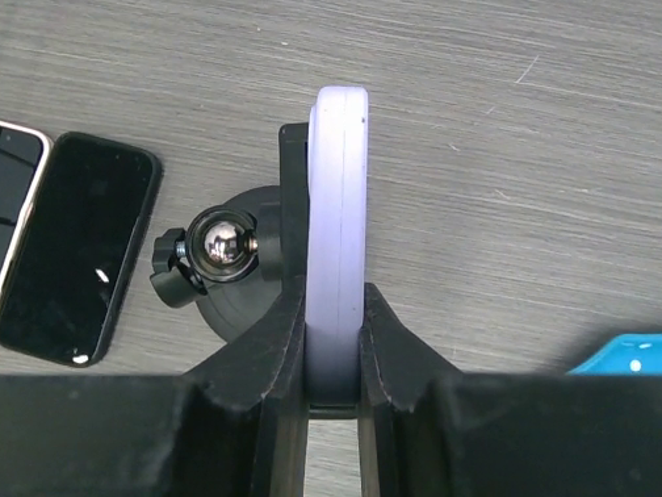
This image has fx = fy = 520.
1. Say which is more distant from the camera: pixel (311, 263) or pixel (438, 28).
Pixel (438, 28)
2. Distance of pixel (535, 301) from the lens?
About 35.0cm
3. Say which is nearer to the lens: pixel (553, 322) or pixel (415, 475).
Pixel (415, 475)
4. Could you estimate how far pixel (505, 178) is from the camera?
About 35.7cm
5. What's the depth of pixel (89, 24) in this frame?
About 36.7cm
